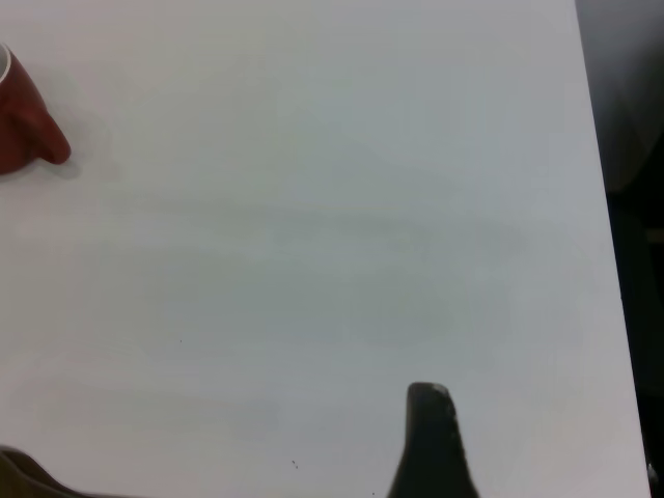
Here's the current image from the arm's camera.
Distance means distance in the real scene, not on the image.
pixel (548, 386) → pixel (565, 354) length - 3.2cm
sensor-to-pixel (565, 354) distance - 49.5cm
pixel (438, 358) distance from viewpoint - 48.8cm
